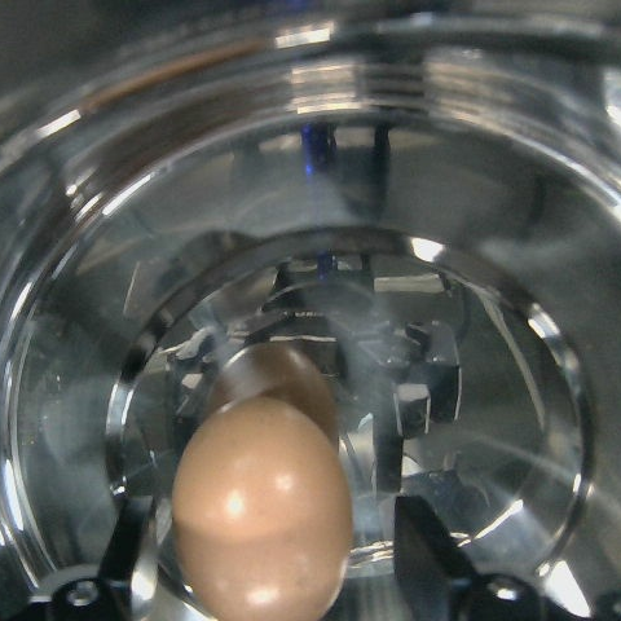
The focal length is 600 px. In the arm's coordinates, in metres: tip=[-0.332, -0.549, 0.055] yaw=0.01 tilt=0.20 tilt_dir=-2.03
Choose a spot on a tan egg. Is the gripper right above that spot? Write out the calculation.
Tan egg: pixel (260, 510)
Where the gripper would land: (274, 485)
Gap right in the image: about -0.003 m
Gap up in the image: about 0.028 m, after correcting for the viewing angle (in raw pixels, the point is below the landing spot)
Image right, in the arm's axes = (cos(yaw), sin(yaw)) = (cos(0.01), sin(0.01)) = (1.000, 0.010)
Image up, in the arm's axes = (-sin(yaw), cos(yaw)) = (-0.010, 1.000)
Move = gap right * image right + gap up * image up = -0.003 * (1.000, 0.010) + 0.028 * (-0.010, 1.000) = (-0.003, 0.028) m
Target = tip + move = (-0.332, -0.549) + (-0.003, 0.028) = (-0.335, -0.521) m
Distance to move = sqrt((-0.003)^2 + 0.028^2) = 0.028 m
Lined up (within 0.02 m)? 0.028 >= 0.02, so no
